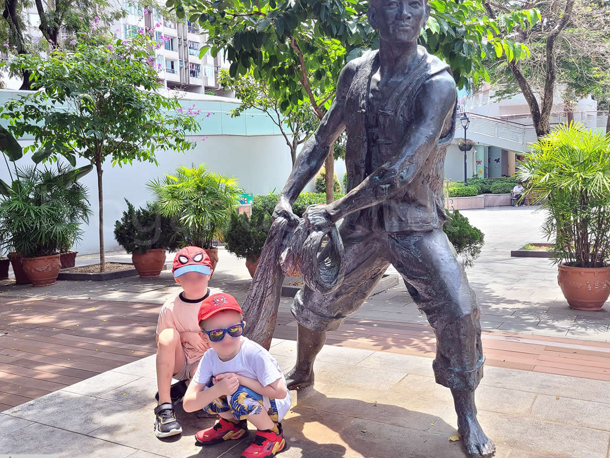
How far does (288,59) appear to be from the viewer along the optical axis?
689 centimetres

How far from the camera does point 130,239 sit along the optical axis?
10.3 metres

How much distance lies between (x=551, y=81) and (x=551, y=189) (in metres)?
5.93

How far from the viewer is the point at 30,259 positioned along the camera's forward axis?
31.5 ft

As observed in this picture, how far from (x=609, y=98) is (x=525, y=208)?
5.32 metres

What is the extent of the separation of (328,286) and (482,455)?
1.05 m

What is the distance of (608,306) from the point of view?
7.53m

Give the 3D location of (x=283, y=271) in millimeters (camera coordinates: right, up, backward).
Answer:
(-105, -207, -2989)

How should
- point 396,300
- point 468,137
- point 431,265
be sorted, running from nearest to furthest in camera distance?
point 431,265 → point 396,300 → point 468,137

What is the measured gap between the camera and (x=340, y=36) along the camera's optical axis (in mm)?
5616

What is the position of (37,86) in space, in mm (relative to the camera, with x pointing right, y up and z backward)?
(-4164, 2214, -9406)

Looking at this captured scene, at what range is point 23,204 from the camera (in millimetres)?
9448

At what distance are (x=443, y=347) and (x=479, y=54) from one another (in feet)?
12.8

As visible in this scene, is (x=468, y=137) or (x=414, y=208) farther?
(x=468, y=137)

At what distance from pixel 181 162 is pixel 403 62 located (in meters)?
13.9

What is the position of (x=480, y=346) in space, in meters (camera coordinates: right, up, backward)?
(0.85, -0.57, -3.02)

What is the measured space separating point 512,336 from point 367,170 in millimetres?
3567

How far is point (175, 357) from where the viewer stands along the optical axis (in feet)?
11.2

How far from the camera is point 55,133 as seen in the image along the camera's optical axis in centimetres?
961

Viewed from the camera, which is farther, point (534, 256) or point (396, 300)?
point (534, 256)

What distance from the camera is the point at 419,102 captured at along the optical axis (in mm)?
2808

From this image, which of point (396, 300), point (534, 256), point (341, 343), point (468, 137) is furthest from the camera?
point (468, 137)

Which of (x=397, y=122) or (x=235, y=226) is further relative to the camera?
(x=235, y=226)
